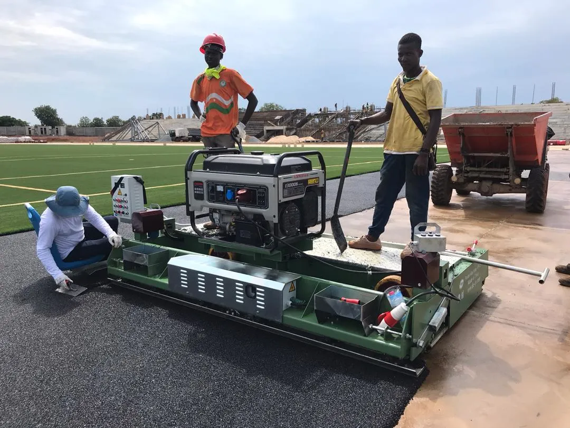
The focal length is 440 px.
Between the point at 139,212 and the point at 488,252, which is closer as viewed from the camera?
the point at 139,212

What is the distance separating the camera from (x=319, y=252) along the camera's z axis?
13.2 feet

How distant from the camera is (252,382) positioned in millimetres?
2625

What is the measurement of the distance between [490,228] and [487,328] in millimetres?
3571

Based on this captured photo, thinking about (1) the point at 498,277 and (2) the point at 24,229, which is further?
(2) the point at 24,229

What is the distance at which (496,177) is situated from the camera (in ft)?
26.2

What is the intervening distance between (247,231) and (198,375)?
1.22 m

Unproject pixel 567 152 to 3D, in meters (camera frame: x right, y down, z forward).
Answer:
(14.52, -3.14, 22.72)

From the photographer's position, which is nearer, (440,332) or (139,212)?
(440,332)

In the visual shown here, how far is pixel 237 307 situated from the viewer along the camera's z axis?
322cm

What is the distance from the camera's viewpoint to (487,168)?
805 centimetres

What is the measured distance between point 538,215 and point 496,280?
386 centimetres

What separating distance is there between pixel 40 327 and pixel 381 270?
2.65 metres

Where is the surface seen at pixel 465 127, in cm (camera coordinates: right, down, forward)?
(312, -150, 761)

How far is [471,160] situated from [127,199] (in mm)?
6402

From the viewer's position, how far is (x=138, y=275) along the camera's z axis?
3.91m

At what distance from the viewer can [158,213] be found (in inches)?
169

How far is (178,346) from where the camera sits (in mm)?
3055

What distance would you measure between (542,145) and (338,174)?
5.46 m

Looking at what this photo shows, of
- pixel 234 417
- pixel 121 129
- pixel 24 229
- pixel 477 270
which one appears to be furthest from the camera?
pixel 121 129

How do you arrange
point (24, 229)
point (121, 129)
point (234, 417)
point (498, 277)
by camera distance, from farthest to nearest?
1. point (121, 129)
2. point (24, 229)
3. point (498, 277)
4. point (234, 417)

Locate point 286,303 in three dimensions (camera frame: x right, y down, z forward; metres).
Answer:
(0.01, 0.63, 3.10)

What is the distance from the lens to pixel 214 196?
12.2ft
